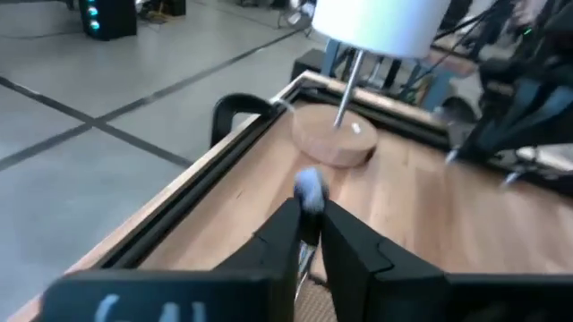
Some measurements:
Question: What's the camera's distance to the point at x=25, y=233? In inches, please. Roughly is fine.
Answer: 44 in

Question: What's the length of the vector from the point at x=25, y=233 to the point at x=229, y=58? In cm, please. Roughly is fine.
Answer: 252 cm

